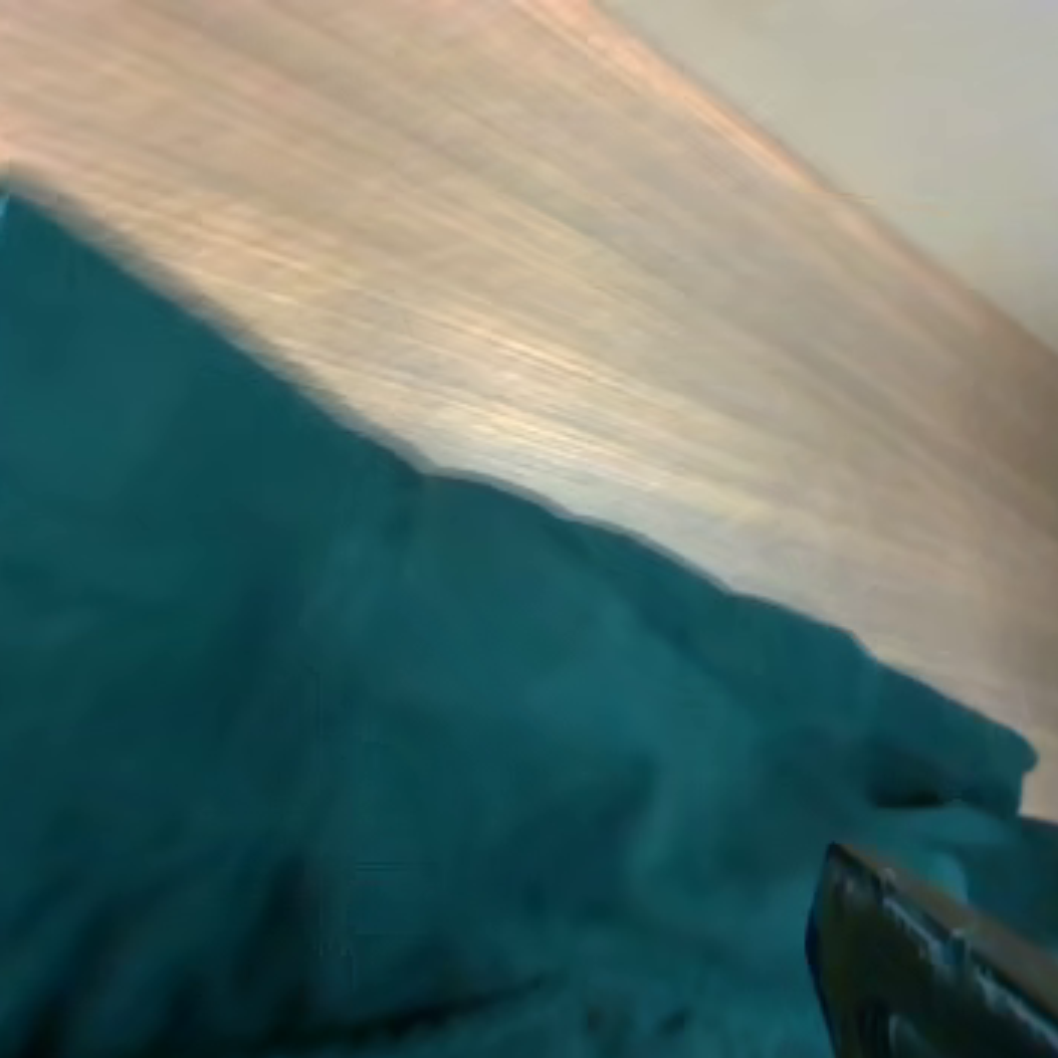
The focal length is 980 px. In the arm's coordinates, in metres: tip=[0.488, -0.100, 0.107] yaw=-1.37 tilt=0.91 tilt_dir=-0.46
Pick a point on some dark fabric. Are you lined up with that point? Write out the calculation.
Dark fabric: at (384, 779)
Where the gripper would land if lowered straight down: (16, 825)
Gap right in the picture ~ 0.087 m
Gap up in the picture ~ 0.008 m
Picture right, in the arm's axes = (cos(yaw), sin(yaw)) = (cos(-1.37), sin(-1.37)) = (0.199, -0.980)
Picture up, in the arm's axes = (-sin(yaw), cos(yaw)) = (0.980, 0.199)
Move = gap right * picture right + gap up * picture up = 0.087 * (0.199, -0.980) + 0.008 * (0.980, 0.199) = (0.025, -0.084) m
Goal = tip + move = (0.488, -0.100) + (0.025, -0.084) = (0.513, -0.184) m
Distance to move = sqrt(0.025**2 + (-0.084)**2) = 0.088 m
Lined up (within 0.02 m)? 0.088 >= 0.02, so no
